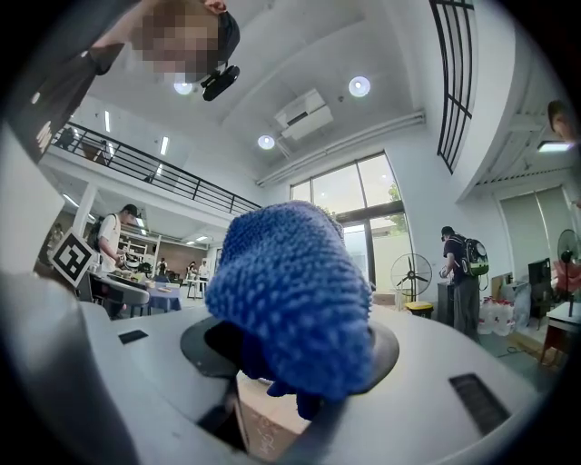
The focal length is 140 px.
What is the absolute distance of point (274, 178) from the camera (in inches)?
206.53

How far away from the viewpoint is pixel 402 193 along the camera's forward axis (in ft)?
8.736

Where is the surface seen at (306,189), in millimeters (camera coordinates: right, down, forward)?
(603, -1459, 4875)

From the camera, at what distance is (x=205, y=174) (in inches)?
157.03

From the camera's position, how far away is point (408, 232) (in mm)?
2551

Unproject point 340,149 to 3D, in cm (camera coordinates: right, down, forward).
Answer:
(158.3, -248.0, 376.8)

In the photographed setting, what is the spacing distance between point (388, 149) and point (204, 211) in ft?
17.927

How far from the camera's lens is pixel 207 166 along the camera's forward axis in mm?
4058

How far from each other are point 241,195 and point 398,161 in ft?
16.972

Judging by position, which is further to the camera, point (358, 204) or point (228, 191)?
point (228, 191)

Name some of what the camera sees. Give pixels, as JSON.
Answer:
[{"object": "cloth", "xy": [295, 305]}]

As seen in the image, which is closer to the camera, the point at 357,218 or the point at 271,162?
the point at 357,218

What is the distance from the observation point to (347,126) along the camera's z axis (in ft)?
12.184

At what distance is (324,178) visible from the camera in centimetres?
451.5

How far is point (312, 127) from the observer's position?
138.57 inches

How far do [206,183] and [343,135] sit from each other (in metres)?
4.632

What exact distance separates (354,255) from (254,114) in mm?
5369
